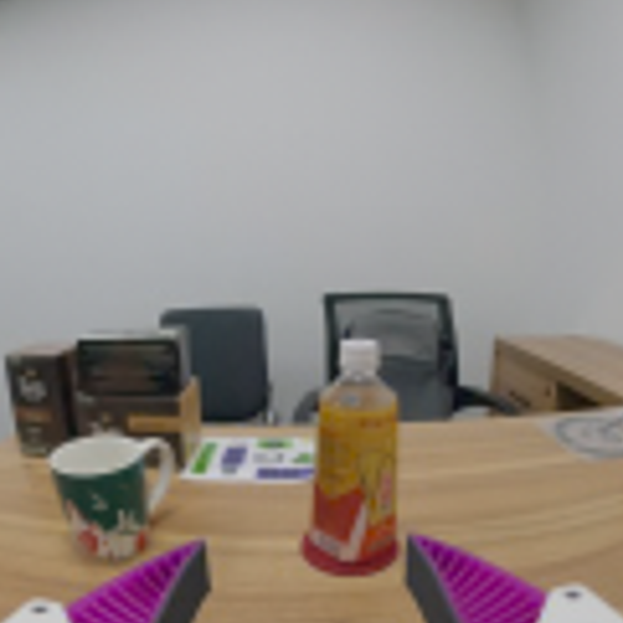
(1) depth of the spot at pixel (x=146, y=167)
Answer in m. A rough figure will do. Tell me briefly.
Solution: Maybe 1.57 m.
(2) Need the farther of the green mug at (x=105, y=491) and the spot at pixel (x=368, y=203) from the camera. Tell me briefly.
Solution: Probably the spot at pixel (x=368, y=203).
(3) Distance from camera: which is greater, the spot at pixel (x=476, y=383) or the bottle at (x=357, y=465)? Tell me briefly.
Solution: The spot at pixel (x=476, y=383), by depth.
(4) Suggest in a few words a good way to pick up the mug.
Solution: Grip it by its handle.
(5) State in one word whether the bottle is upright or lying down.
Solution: Upright
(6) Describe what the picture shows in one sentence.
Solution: A gripper with purple fingers faces a wooden table holding a green and white mug, a capped bottle with a yellow and red label, some dark boxes and a printed sheet, with chairs and a plain wall behind.
